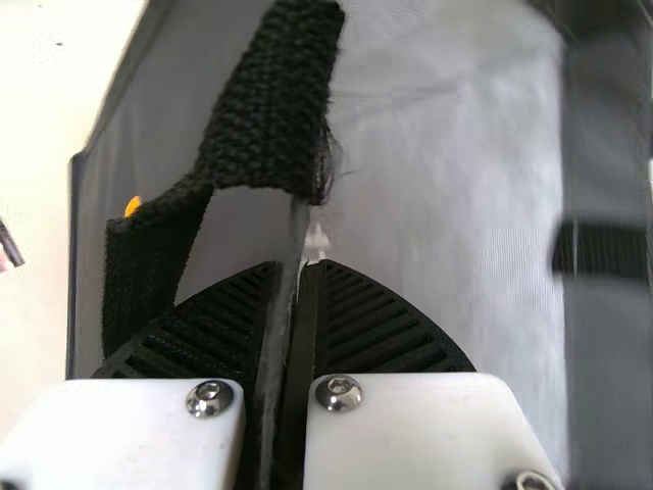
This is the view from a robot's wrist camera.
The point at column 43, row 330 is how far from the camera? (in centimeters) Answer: approximately 41.0 cm
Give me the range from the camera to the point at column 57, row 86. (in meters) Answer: approximately 0.474 m
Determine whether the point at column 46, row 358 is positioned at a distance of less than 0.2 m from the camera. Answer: no
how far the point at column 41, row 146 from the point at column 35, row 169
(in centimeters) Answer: approximately 2.9 cm
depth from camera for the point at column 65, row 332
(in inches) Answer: approximately 16.5 in
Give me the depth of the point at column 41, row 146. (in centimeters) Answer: approximately 45.3 cm
